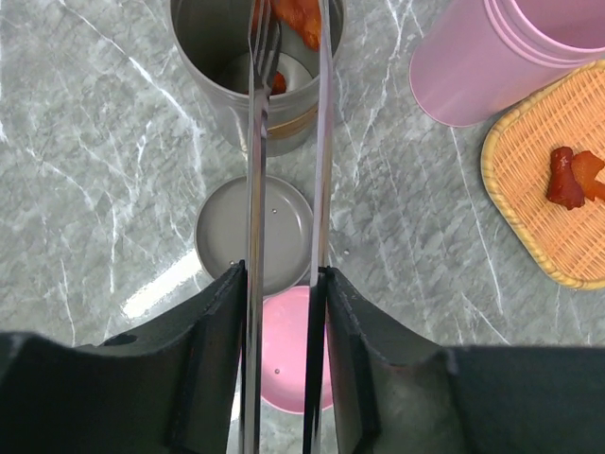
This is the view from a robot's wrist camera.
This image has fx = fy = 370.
**Question:** What's the depth of point (62, 335) in this frame in centimeters? Format: JSON
**Answer:** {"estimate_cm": 35.0}

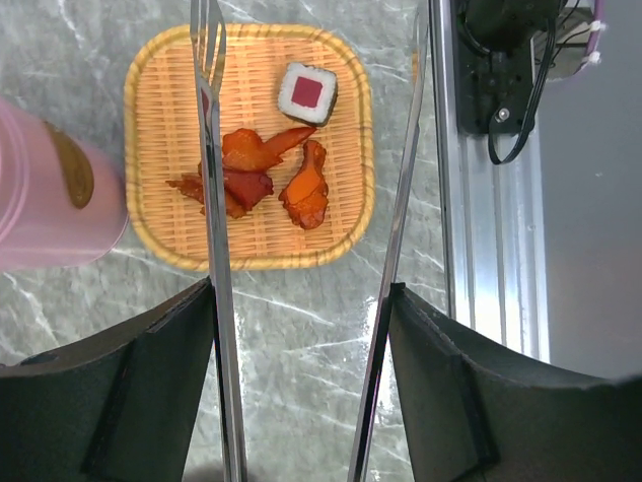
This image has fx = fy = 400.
**Question:** What's the depth of point (38, 32) in this frame in centimeters? Format: JSON
**Answer:** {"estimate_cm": 33.0}

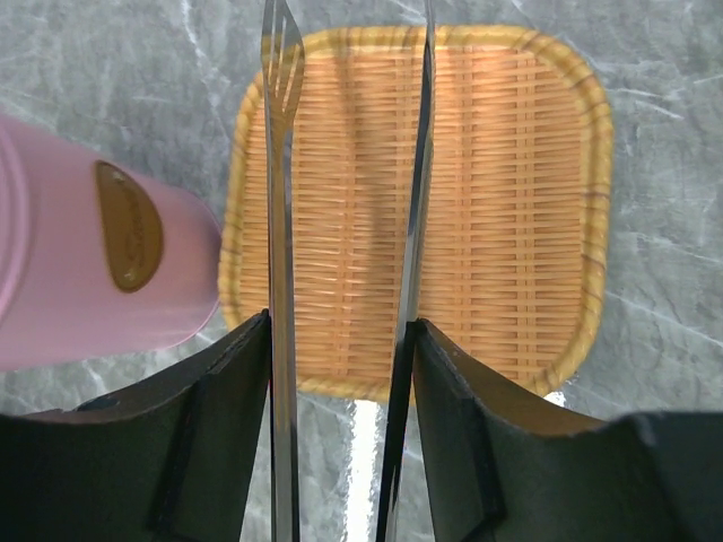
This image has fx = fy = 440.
**Question:** What's the depth of point (533, 208) in this frame in centimeters? Format: JSON
**Answer:** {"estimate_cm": 22.9}

